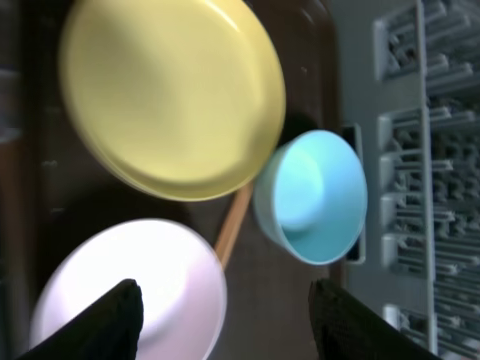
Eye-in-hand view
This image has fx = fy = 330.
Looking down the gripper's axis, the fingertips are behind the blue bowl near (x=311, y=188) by 233 mm.
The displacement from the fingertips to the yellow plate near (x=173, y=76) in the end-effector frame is 41 mm to the left, 32 mm up and 206 mm forward.
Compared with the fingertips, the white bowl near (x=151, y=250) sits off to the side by 55 mm to the left.
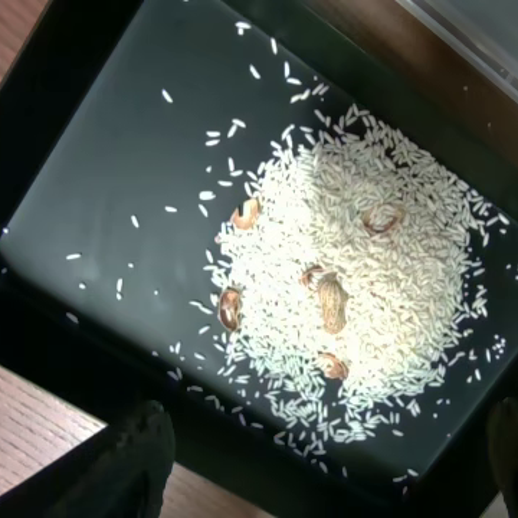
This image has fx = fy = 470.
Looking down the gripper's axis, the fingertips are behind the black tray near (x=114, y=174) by 139 mm.
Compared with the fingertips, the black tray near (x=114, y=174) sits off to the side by 98 mm to the left.
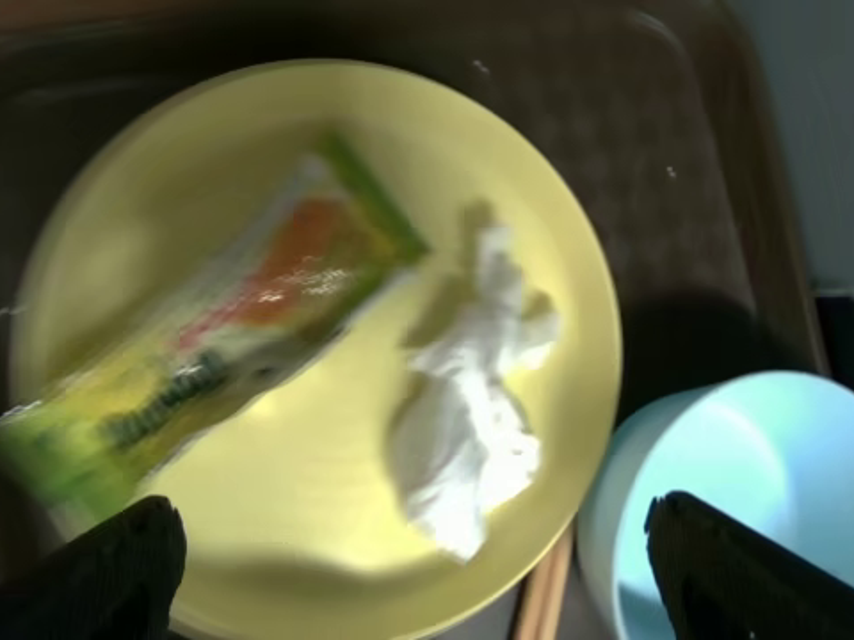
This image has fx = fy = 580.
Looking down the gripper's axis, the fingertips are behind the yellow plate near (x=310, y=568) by 64 mm.
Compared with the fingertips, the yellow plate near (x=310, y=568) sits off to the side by 33 mm to the left.
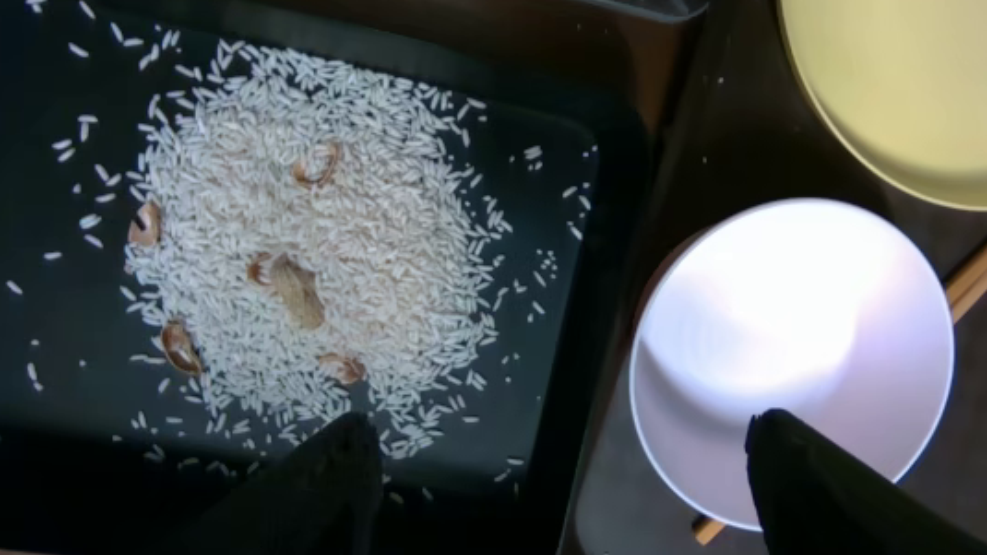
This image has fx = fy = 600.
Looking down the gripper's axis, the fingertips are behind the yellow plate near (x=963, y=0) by 192 mm.
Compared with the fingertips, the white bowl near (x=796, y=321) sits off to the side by 99 mm to the right.
